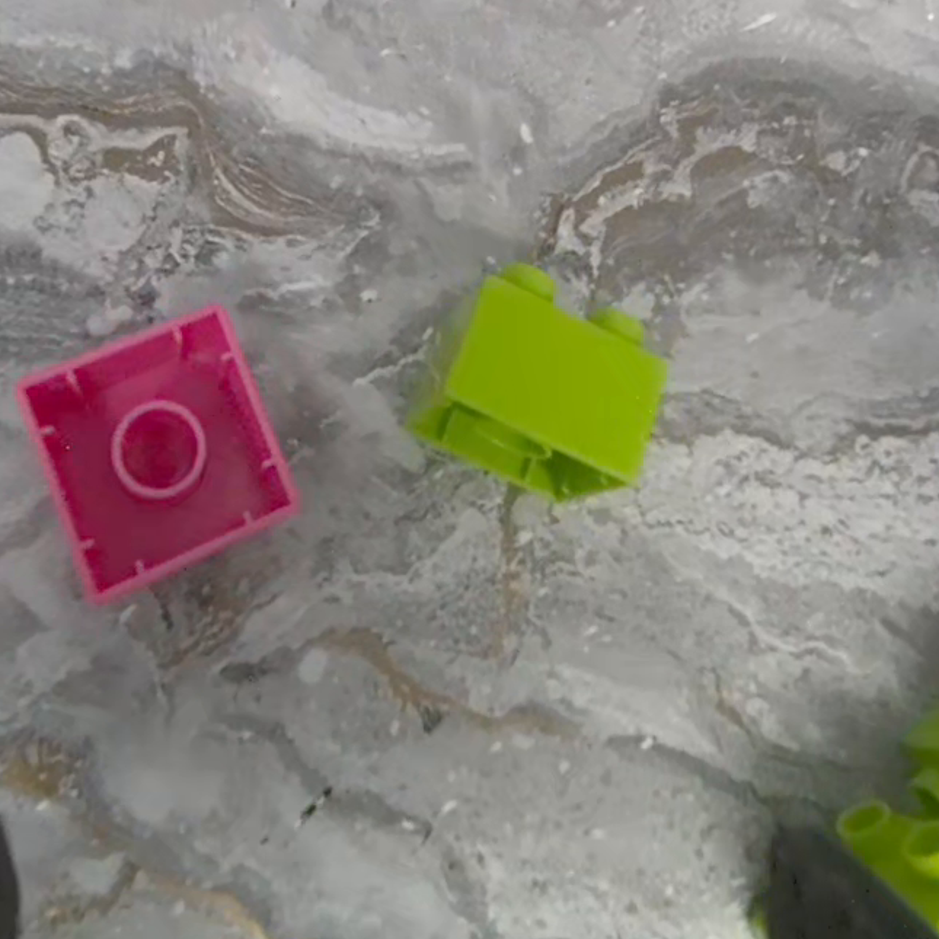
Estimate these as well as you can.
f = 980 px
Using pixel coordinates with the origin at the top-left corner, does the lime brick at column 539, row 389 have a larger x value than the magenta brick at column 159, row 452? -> yes
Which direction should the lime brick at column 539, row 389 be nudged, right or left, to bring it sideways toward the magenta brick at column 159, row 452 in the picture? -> left
